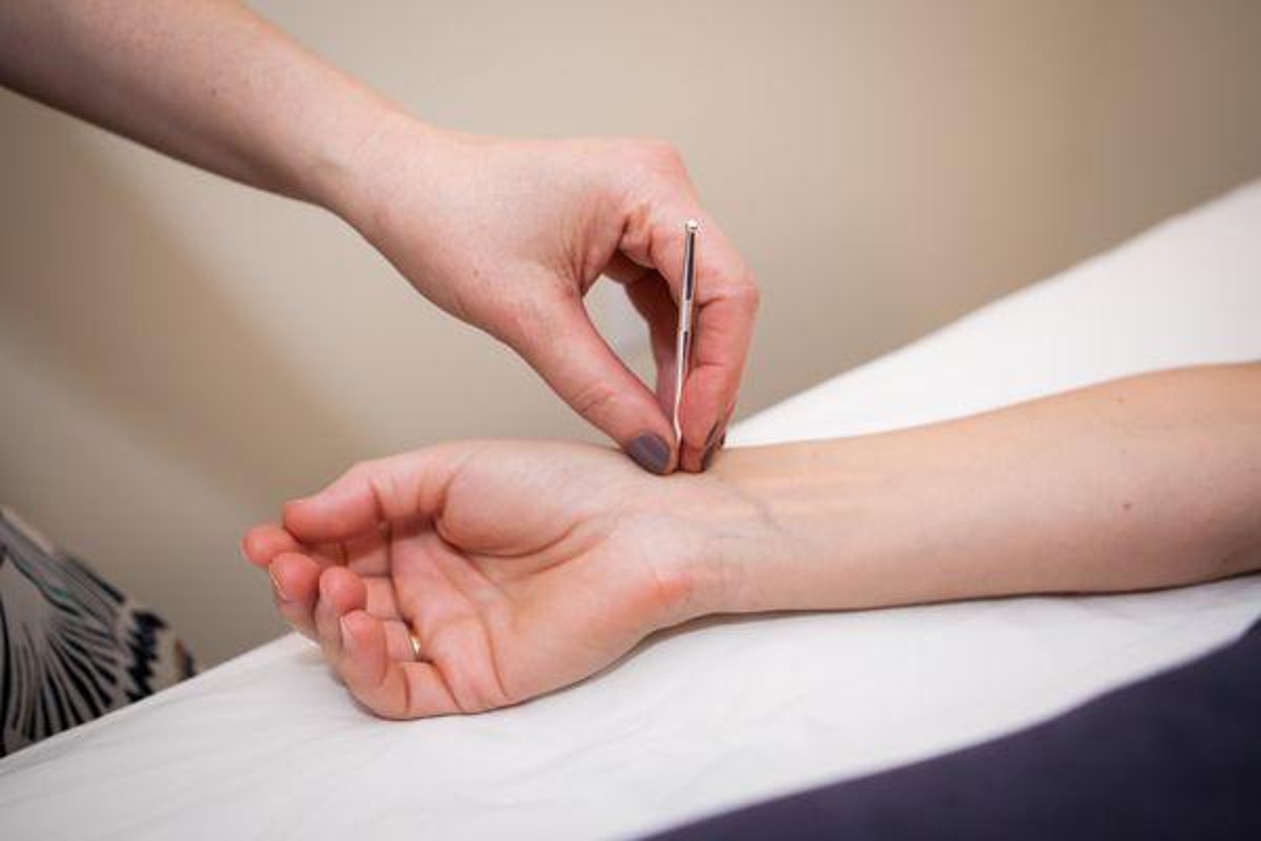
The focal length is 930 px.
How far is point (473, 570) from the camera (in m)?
0.297
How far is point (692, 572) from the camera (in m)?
0.261
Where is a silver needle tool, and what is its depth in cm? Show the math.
Position in the image: (686, 318)
Edge pixels: (679, 444), (692, 219)
Size in pixels = sqrt((692 - 679)^2 + (444 - 219)^2) = 225 px
Physical size ≈ 6.7 cm
Depth = focal length * physical size / size in pixels = 930 * 6.7 / 225 = 27.7 cm
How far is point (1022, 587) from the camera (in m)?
0.260
